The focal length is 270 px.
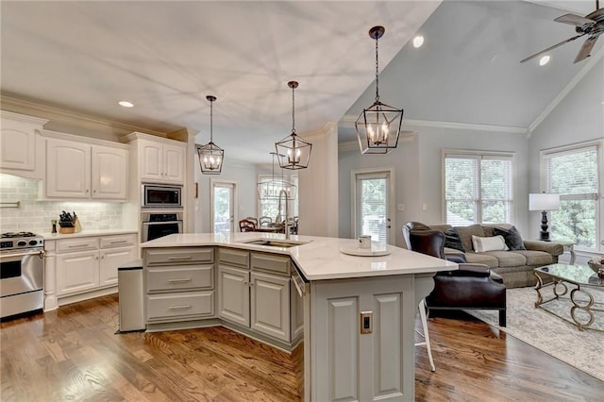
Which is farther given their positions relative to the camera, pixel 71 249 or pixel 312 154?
pixel 312 154

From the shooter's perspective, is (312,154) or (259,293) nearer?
(259,293)

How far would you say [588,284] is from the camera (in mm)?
2652

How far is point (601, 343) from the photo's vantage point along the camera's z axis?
2369 mm

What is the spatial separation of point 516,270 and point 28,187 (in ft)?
22.4

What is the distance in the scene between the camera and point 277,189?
859cm

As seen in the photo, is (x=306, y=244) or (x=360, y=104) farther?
(x=360, y=104)

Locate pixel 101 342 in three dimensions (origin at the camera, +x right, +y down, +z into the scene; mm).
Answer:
(-1805, 1270, 2418)

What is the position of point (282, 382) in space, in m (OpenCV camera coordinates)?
(-0.13, 1.26, 1.86)

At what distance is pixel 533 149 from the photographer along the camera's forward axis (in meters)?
5.72

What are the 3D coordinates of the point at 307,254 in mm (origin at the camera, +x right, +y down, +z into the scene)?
(38, 386, 1946)

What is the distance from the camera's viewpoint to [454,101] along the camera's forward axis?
16.4 feet

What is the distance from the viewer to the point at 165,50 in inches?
90.5

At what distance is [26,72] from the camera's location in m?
2.69

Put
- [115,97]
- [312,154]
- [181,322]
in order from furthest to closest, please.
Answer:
[312,154]
[115,97]
[181,322]

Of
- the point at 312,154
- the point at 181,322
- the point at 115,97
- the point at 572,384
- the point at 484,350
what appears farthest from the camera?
the point at 312,154

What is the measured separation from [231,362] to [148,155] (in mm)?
3289

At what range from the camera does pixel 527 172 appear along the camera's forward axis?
580 centimetres

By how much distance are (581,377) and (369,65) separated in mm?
2928

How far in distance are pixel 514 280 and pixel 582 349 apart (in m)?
1.89

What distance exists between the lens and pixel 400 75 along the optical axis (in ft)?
14.5

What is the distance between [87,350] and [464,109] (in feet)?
21.3

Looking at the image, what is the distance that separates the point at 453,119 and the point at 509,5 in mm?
2093
